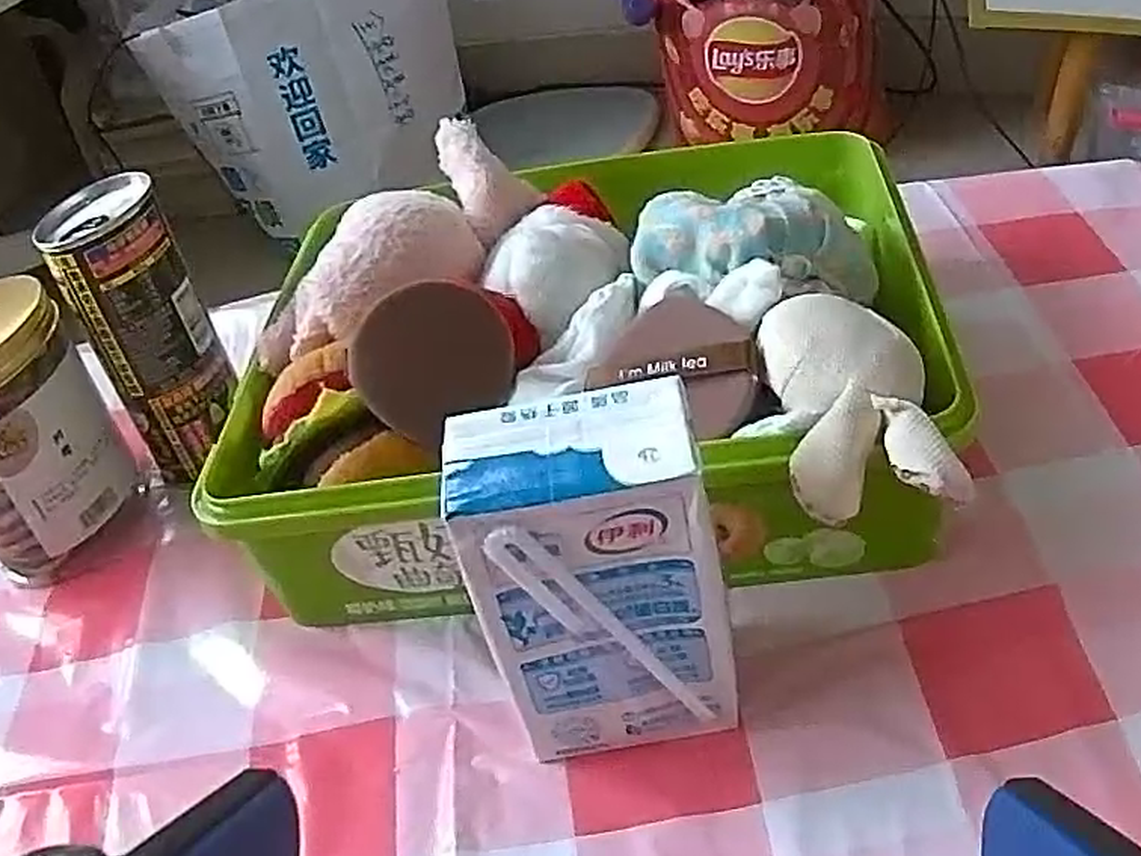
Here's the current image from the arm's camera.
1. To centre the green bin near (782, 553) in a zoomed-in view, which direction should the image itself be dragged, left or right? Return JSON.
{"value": "left"}
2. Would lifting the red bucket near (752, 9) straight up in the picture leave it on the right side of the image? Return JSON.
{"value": "yes"}
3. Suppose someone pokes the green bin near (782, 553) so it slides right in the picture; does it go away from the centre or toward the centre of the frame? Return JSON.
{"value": "away from the centre"}
